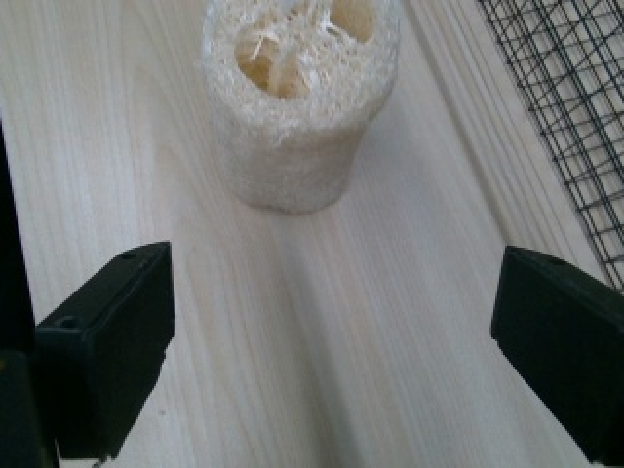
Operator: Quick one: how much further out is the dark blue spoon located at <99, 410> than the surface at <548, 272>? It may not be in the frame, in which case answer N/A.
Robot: N/A
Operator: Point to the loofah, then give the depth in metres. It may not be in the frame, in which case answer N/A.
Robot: <299, 96>, 0.123 m
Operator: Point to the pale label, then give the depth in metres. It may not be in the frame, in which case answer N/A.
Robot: N/A
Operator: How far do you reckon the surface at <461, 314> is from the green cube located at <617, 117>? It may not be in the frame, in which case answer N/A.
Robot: N/A
